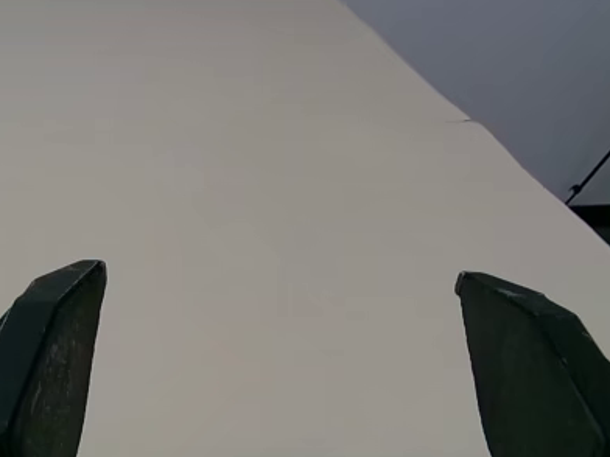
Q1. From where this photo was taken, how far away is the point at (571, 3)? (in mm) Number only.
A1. 1258

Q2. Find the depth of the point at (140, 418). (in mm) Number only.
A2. 225

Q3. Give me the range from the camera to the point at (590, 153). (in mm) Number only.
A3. 1496

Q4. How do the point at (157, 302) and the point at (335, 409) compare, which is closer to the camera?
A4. point at (335, 409)

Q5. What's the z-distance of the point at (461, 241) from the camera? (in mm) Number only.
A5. 326

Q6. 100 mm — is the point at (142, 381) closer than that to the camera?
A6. Nope.

